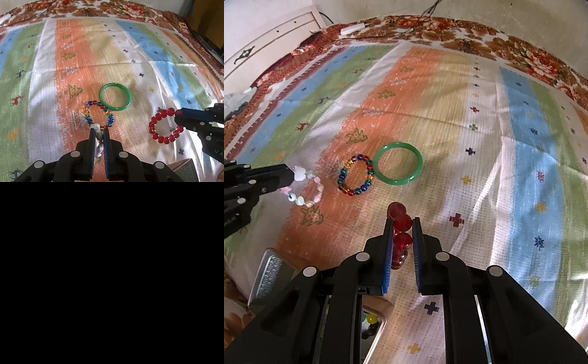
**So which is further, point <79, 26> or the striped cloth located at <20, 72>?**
Point <79, 26>.

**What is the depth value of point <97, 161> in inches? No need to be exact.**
Approx. 7 inches.

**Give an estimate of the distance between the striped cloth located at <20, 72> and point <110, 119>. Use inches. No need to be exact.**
Approx. 11 inches.

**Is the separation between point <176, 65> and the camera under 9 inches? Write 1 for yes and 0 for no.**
0

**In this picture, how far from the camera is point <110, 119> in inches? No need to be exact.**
Approx. 9 inches.

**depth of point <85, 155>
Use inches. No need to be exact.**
Approx. 3 inches.

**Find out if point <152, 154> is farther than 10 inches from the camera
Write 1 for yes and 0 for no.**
0

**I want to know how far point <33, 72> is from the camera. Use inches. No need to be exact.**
Approx. 10 inches.

